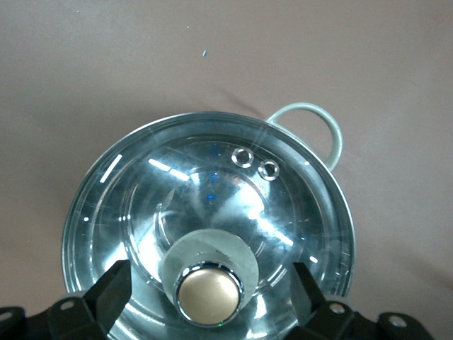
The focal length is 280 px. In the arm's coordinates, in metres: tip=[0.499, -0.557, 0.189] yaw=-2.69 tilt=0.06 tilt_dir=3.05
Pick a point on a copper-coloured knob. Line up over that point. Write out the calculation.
Copper-coloured knob: at (209, 293)
Going straight down, the gripper lands at: (211, 273)
Error right in the picture ≈ -0.001 m
Error up in the picture ≈ -0.012 m
Picture right, in the arm's axes = (cos(yaw), sin(yaw)) = (cos(-2.69), sin(-2.69)) = (-0.900, -0.436)
Picture up, in the arm's axes = (-sin(yaw), cos(yaw)) = (0.436, -0.900)
Move = error right × picture right + error up × picture up = -0.001 × (-0.900, -0.436) + (-0.012) × (0.436, -0.900) = (-0.004, 0.011) m
New position = tip + move = (0.499, -0.557) + (-0.004, 0.011) = (0.495, -0.546) m
Length of the move = √((-0.004)² + 0.011²) = 0.012 m
Lined up before the move (within 0.02 m)? 0.012 < 0.02, so yes
